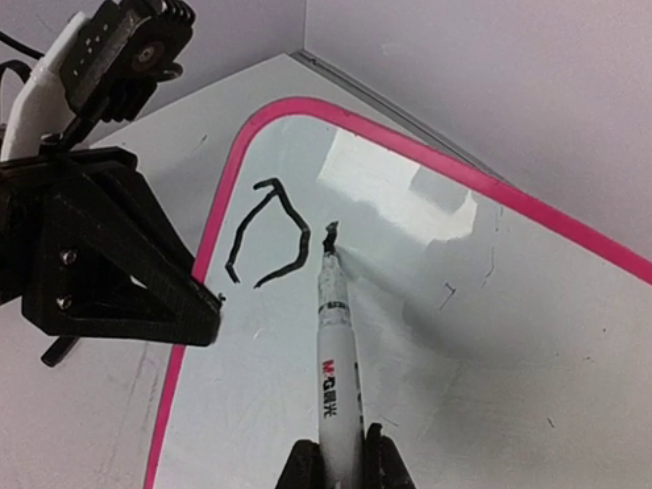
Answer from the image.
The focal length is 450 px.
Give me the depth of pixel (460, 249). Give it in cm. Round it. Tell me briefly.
The depth is 13 cm.
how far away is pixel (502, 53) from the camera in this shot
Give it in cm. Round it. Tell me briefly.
The depth is 43 cm.
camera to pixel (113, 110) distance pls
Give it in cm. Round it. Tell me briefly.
Pixel (113, 110) sits about 16 cm away.
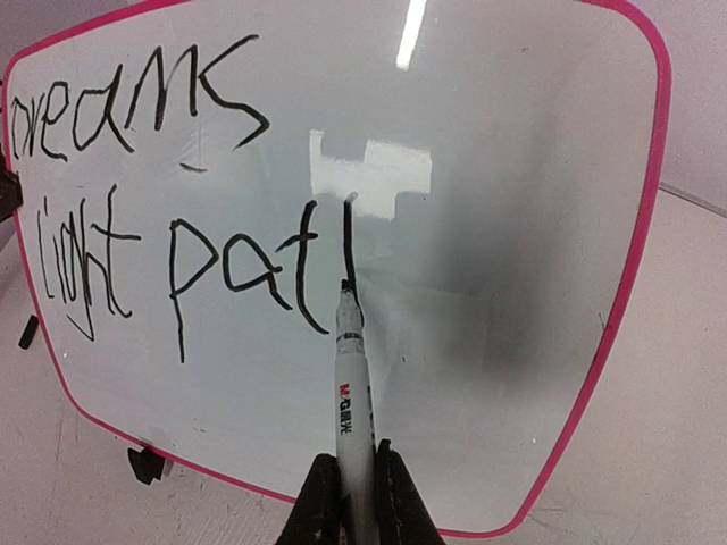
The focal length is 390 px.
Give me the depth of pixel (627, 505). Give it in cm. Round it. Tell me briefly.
The depth is 20 cm.
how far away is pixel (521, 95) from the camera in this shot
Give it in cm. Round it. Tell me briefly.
The depth is 11 cm.
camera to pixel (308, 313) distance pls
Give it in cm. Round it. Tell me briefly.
Pixel (308, 313) sits about 16 cm away.
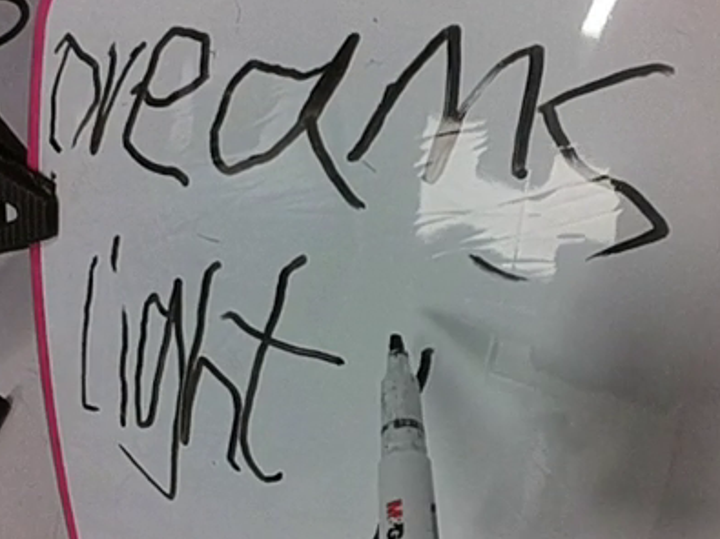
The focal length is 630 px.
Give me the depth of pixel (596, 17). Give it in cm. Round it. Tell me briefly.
The depth is 12 cm.
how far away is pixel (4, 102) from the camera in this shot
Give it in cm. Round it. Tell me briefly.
The depth is 54 cm.
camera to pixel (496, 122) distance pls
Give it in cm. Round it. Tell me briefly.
Pixel (496, 122) sits about 13 cm away.
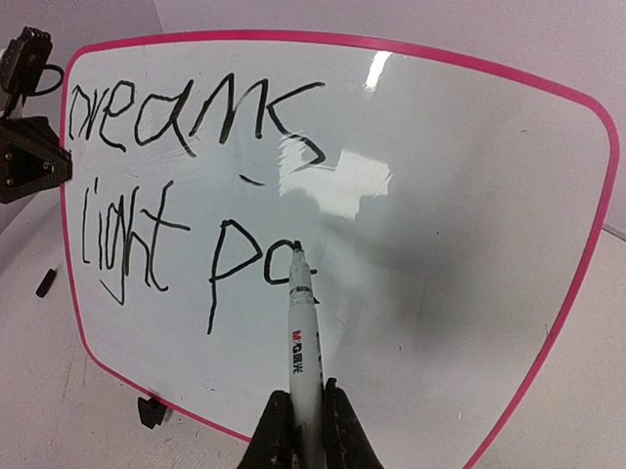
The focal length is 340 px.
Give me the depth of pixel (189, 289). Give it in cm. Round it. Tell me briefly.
The depth is 20 cm.
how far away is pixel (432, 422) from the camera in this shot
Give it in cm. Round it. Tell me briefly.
The depth is 18 cm.
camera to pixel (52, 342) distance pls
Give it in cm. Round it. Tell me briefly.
Pixel (52, 342) sits about 31 cm away.
